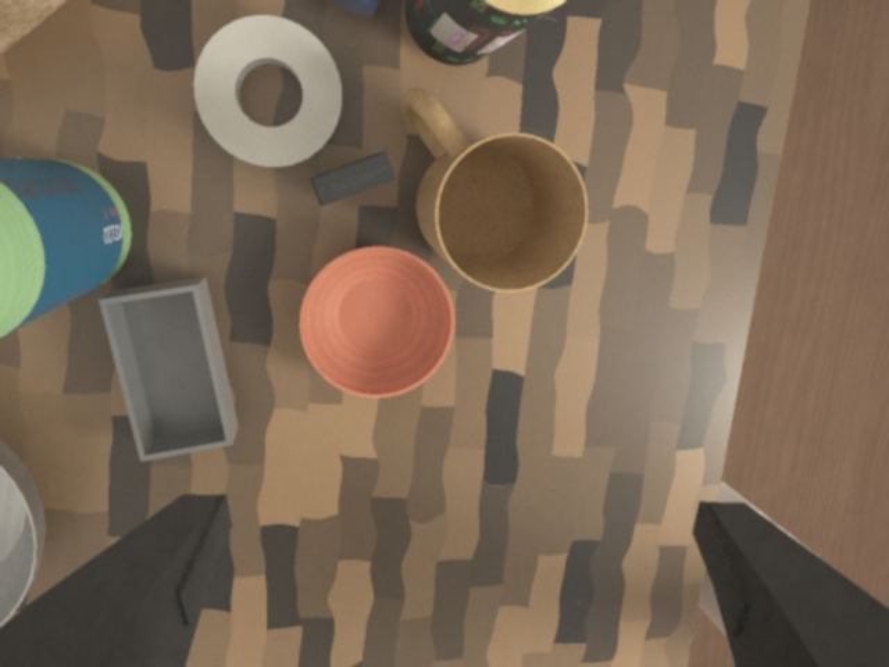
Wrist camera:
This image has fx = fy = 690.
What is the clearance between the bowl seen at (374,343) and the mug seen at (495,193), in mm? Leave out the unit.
7
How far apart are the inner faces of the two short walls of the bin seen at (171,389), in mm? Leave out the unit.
80
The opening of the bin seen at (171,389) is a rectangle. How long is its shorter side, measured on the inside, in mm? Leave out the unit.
41
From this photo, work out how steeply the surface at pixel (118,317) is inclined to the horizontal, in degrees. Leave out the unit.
89
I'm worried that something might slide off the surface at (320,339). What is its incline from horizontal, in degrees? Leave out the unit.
49
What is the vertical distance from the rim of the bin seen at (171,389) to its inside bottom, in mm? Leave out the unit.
24
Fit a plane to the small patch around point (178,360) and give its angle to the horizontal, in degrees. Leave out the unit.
0
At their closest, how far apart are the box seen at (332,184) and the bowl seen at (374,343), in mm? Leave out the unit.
28
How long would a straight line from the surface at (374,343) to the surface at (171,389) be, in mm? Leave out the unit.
112
